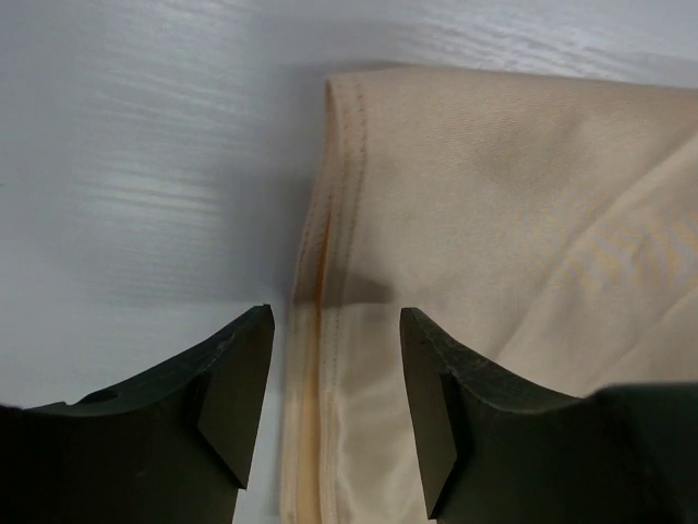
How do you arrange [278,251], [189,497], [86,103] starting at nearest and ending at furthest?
[189,497] → [86,103] → [278,251]

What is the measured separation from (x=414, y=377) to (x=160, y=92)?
0.108m

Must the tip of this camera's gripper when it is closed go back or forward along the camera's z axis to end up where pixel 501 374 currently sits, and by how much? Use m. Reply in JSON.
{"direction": "back", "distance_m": 0.065}

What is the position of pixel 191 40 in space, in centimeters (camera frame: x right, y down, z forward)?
(-4.5, -6.3, 11.8)

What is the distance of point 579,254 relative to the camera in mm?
161

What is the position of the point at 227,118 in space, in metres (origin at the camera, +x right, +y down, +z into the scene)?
(-0.038, -0.045, 0.128)

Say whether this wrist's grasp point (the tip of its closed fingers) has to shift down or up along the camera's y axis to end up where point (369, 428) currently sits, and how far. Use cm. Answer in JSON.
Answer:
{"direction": "down", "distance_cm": 5.5}

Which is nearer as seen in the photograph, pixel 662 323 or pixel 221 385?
pixel 221 385

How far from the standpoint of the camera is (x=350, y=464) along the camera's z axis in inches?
7.85

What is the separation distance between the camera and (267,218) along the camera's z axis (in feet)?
0.474

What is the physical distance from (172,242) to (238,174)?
0.034 meters

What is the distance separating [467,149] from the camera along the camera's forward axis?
5.37 inches

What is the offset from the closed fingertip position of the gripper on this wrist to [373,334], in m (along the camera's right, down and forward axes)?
(0.014, 0.010, 0.019)

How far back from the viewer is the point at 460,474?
0.068 meters

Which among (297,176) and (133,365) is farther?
(133,365)

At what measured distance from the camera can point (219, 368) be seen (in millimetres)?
91

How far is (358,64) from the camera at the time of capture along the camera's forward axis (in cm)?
12.5

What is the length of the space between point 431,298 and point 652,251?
8.8 centimetres

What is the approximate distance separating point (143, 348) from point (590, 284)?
0.579 ft

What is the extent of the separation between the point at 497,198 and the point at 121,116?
0.122 metres

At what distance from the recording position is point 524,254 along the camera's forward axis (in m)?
0.158

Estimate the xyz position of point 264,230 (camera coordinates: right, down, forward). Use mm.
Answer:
(-30, -13, 146)

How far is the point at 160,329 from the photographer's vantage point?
161mm

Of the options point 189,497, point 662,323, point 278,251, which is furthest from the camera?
point 662,323

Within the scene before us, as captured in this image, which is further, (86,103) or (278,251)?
(278,251)

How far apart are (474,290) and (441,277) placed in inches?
0.61

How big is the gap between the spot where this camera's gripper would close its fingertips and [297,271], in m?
0.021
